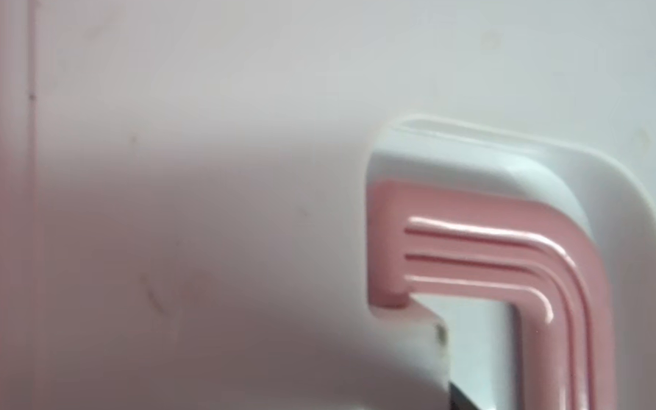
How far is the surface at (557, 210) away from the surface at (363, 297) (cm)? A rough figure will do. 4 cm
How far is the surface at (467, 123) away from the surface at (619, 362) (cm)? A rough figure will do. 6 cm
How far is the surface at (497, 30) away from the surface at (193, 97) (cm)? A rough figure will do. 5 cm
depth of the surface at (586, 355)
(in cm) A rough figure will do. 11 cm
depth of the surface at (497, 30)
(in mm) 86 mm
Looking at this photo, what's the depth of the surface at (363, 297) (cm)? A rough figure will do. 8 cm
